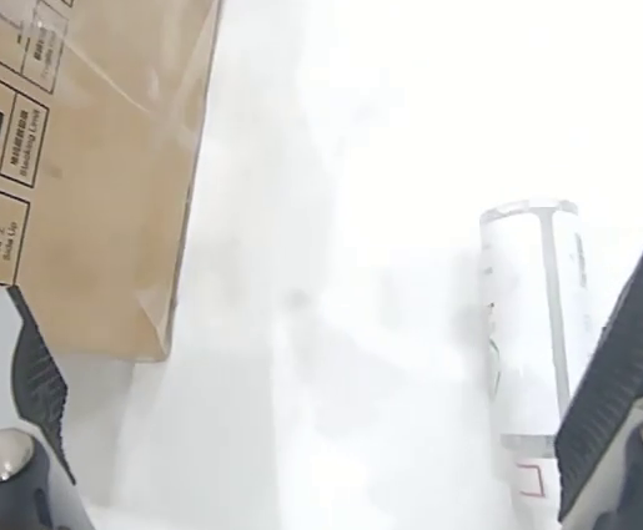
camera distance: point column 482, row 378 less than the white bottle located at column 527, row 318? No
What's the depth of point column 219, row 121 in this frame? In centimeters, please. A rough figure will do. About 33 centimeters
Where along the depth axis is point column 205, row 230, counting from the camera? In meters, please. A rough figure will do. About 0.33 meters
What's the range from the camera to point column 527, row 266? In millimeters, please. About 227 millimeters
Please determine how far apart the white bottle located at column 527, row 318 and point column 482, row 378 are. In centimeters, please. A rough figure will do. About 5 centimeters
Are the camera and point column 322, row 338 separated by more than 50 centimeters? No
